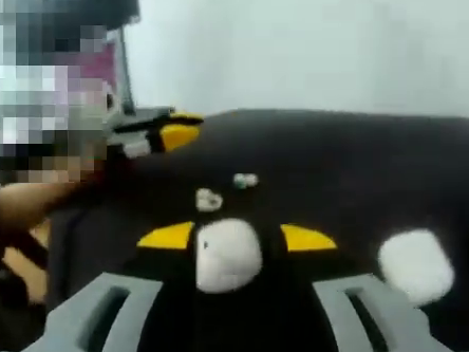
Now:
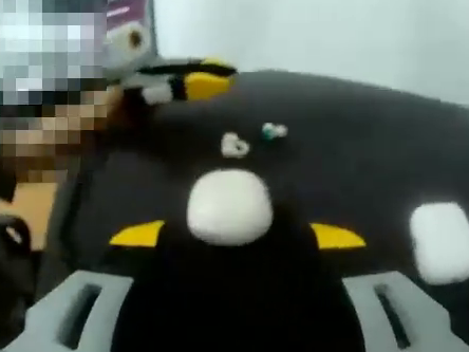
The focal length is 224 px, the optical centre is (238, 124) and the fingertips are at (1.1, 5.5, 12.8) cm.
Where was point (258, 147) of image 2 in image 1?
[231, 198]
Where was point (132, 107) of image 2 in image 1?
[112, 161]
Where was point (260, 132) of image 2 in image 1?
[232, 183]
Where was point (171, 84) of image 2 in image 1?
[148, 138]
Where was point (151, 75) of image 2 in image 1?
[128, 133]
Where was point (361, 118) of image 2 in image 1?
[329, 154]
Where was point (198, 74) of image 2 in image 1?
[171, 126]
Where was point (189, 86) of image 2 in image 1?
[165, 137]
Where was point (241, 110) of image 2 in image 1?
[211, 153]
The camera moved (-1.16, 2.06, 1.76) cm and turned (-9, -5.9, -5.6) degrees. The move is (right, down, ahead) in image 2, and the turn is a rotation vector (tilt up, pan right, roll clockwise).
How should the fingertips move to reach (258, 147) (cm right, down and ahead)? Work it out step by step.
Same point in image 1: (231, 198)
Lens distortion: too large to triangulate
Depth ≈ 24.4 cm
Right of the camera ≈ 2.3 cm
Down from the camera ≈ 2.6 cm
Offset = (right, down, depth) - fingertips = (2.3, 2.6, 24.4) - (1.1, 5.5, 12.8) = (1.2, -2.9, 11.6) cm
Between the fingers? no
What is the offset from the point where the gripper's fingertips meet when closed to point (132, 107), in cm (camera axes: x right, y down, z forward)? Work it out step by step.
Same point in image 1: (112, 161)
Lens distortion: too large to triangulate
Depth ≈ 29.9 cm
Right of the camera ≈ -15.3 cm
Down from the camera ≈ -2.4 cm
Offset = (right, down, depth) - fingertips = (-15.3, -2.4, 29.9) - (1.1, 5.5, 12.8) = (-16.4, -7.9, 17.1) cm
Between the fingers? no
